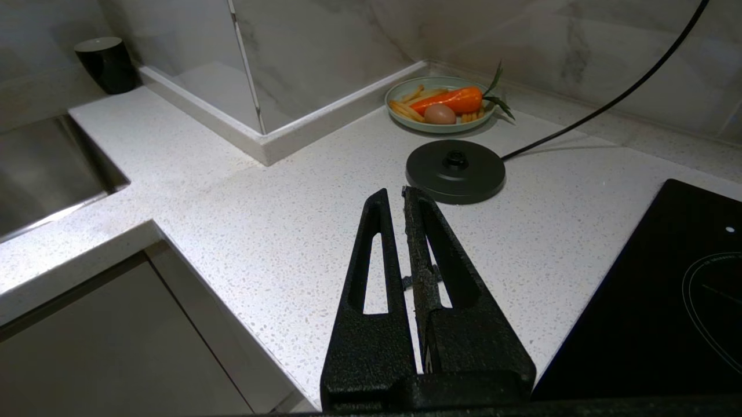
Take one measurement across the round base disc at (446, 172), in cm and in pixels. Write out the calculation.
Actual span ≈ 13.7 cm
Opposite edges: (406, 172), (505, 172)
Span in pixels = 505 - 406 = 99 px
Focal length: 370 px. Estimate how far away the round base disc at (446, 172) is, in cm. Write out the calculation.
Depth = focal length · actual span / span in pixels = 370 · 13.7 / 99 = 51.2 cm
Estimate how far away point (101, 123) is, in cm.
71.6
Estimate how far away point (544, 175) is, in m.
0.53
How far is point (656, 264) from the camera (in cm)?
40.3
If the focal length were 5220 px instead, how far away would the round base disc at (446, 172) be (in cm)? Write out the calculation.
Depth = focal length · actual span / span in pixels = 5220 · 13.7 / 99 = 722.4 cm
